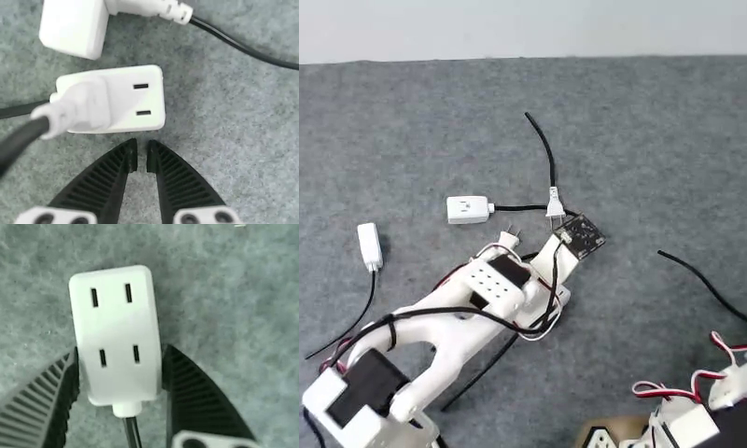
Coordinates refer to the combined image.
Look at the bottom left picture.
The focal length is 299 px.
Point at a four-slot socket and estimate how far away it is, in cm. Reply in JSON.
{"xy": [113, 315], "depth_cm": 10.4}
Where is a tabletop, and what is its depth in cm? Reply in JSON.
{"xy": [232, 248], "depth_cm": 12.2}
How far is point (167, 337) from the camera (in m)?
0.129
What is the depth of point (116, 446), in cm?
13.9
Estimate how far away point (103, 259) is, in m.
0.123
